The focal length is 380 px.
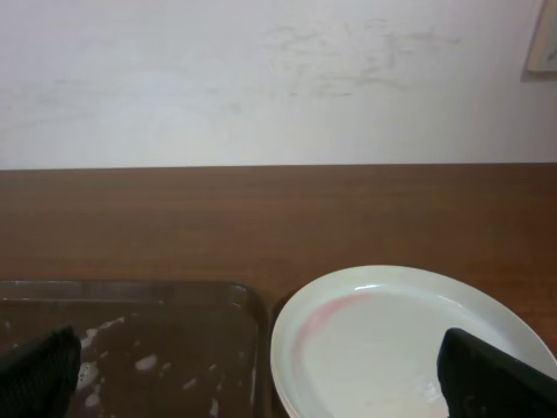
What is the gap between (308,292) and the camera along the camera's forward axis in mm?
337

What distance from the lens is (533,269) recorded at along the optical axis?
39.4cm

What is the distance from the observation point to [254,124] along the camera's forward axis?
1.989 ft

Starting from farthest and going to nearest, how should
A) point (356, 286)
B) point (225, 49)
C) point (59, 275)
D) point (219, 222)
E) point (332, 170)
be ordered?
point (332, 170) → point (225, 49) → point (219, 222) → point (59, 275) → point (356, 286)

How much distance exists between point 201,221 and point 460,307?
12.03 inches

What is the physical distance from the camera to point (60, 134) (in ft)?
2.012

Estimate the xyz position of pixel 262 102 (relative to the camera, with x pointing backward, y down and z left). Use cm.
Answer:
(-58.9, -16.6, 2.5)

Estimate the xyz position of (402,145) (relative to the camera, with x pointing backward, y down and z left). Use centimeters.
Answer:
(-62.4, -10.3, -20.0)

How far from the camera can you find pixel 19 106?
23.20 inches

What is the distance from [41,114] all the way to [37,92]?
3.6 cm

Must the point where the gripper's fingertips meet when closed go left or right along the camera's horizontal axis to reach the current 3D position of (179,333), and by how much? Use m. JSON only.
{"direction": "left", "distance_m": 0.079}

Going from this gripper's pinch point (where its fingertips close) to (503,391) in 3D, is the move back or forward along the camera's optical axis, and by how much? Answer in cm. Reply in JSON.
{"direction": "back", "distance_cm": 2.1}

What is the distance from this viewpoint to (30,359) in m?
0.073

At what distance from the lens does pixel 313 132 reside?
0.613 metres

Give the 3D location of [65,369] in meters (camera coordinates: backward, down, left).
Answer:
(-0.087, 0.039, 0.051)

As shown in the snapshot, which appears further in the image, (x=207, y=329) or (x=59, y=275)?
(x=59, y=275)

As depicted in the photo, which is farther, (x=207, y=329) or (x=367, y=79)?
(x=367, y=79)

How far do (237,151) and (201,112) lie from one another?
0.087 meters

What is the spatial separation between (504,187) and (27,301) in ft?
2.025

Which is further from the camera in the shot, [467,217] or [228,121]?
[228,121]

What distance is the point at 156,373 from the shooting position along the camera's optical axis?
282mm

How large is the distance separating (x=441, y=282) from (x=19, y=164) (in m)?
0.692

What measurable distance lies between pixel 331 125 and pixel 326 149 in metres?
0.040

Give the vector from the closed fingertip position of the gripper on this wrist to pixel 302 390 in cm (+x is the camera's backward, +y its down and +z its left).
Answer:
(-17.4, 9.5, -2.2)

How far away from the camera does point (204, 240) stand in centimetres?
44.5

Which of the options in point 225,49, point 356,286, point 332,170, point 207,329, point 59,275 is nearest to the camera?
point 207,329

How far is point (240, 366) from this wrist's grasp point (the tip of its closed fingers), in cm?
21.2
